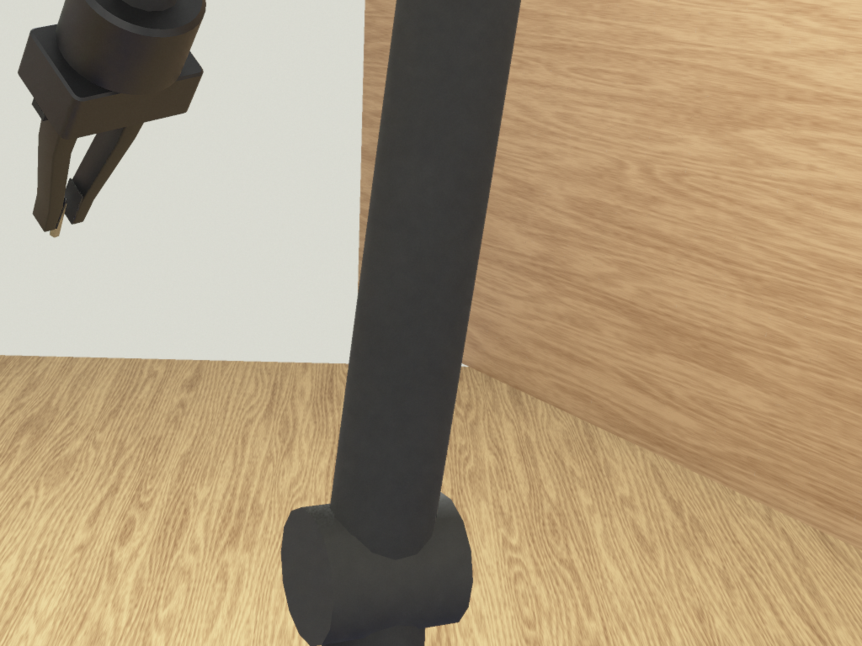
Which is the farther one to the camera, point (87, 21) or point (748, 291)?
point (748, 291)

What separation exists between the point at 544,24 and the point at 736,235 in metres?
0.99

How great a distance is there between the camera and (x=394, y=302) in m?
0.59

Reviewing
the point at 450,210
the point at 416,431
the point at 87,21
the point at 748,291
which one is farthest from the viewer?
the point at 748,291

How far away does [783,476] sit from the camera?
402.0cm

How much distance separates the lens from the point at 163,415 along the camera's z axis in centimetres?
464.0

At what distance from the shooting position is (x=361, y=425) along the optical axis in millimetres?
613

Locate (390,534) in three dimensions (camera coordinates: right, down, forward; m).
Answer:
(-0.015, 0.078, 0.628)

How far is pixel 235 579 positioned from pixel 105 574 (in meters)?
0.27

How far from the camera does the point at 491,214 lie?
507.6cm

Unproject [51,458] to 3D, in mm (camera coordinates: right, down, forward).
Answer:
(-947, 340, 4245)

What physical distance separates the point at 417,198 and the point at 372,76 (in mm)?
5157

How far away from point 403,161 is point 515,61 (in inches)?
172.60

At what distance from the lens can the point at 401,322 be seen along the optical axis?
1.936ft

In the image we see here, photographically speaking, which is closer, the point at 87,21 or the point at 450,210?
the point at 450,210

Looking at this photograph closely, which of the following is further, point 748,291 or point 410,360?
point 748,291

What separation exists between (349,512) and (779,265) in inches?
135.91

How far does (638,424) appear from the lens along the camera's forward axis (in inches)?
177.62

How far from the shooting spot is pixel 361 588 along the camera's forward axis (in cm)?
62.7

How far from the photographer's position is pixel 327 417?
4.68m

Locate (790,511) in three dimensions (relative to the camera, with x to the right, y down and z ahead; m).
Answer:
(0.848, 0.446, 4.007)

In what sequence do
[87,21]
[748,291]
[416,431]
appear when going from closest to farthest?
[416,431], [87,21], [748,291]

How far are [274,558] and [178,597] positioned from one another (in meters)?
0.29
